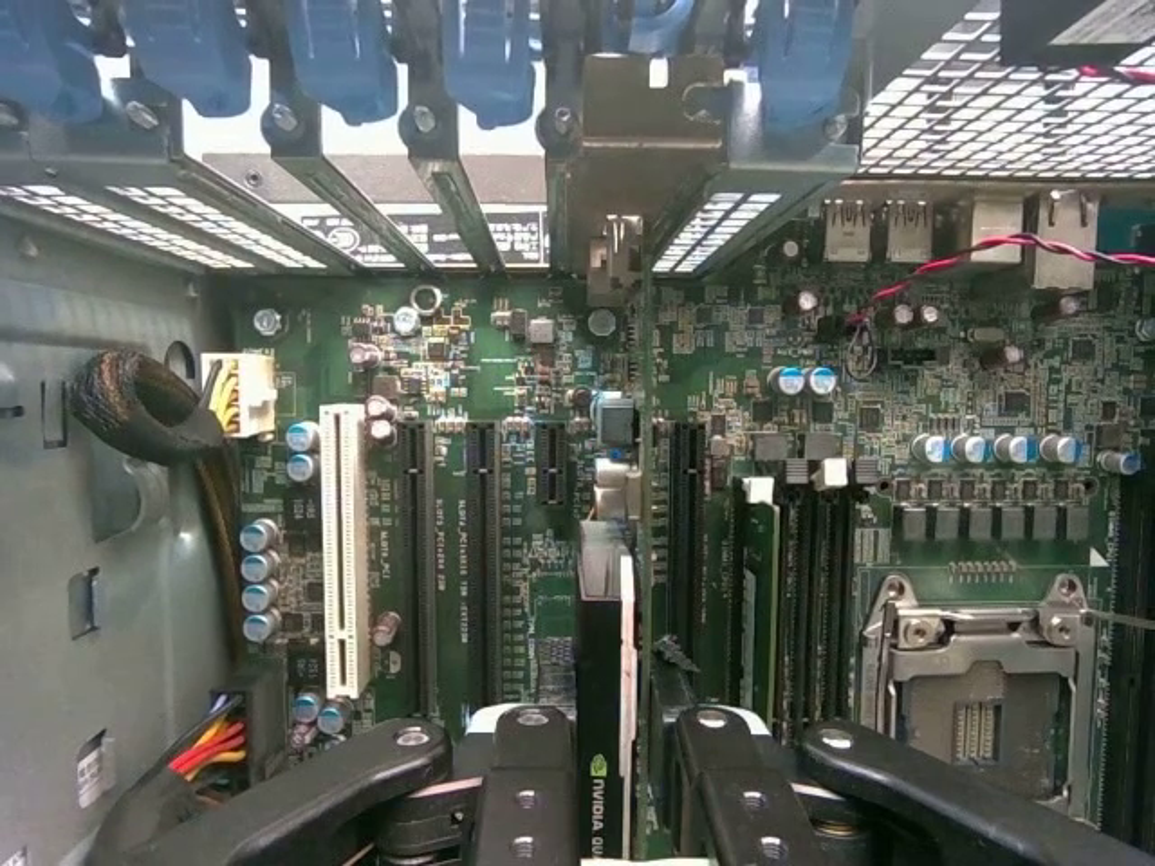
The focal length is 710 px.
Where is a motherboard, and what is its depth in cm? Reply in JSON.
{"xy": [859, 497], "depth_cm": 21.5}
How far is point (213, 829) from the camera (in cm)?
7.9
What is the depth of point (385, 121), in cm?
10.3
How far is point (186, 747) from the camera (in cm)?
18.0
